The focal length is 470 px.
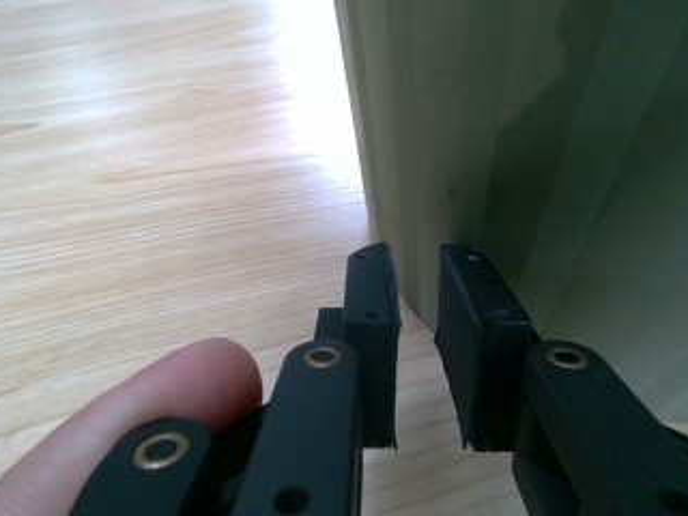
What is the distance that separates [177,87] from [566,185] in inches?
8.98

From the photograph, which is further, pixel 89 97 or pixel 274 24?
pixel 274 24

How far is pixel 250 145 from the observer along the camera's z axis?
0.213 meters

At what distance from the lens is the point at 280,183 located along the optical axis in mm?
194

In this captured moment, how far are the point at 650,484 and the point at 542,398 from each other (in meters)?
0.018

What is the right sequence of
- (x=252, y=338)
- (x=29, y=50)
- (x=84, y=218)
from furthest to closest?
(x=29, y=50) > (x=84, y=218) > (x=252, y=338)

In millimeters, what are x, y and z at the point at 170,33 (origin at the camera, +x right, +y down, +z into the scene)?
(-107, -139, 295)

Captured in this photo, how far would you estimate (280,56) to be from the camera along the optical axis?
0.876 feet

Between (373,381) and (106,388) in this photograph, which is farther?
(106,388)

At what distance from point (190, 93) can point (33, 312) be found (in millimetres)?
137

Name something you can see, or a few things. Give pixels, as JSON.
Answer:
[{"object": "bucket wall", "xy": [615, 162]}]

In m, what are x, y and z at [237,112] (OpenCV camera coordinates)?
(-0.051, -0.071, 0.231)

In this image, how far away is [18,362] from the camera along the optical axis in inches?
5.77

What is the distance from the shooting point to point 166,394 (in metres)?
0.066

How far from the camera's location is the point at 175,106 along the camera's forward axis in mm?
239

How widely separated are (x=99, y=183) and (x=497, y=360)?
0.610 ft

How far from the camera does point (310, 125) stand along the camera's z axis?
220mm

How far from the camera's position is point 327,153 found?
205mm
